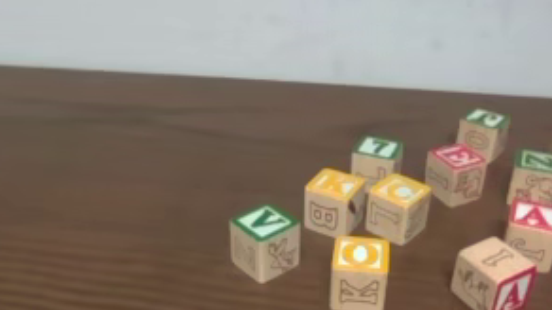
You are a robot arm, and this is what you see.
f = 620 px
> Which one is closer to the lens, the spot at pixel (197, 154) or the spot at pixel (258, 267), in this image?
The spot at pixel (258, 267).
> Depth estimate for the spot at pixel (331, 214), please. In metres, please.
0.38 metres.
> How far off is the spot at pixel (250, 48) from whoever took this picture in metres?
0.62 metres.
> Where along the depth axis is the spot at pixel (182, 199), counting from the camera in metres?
0.43 metres.
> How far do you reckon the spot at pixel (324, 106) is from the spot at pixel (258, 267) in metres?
0.25 metres.
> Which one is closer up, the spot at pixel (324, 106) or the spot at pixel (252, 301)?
The spot at pixel (252, 301).
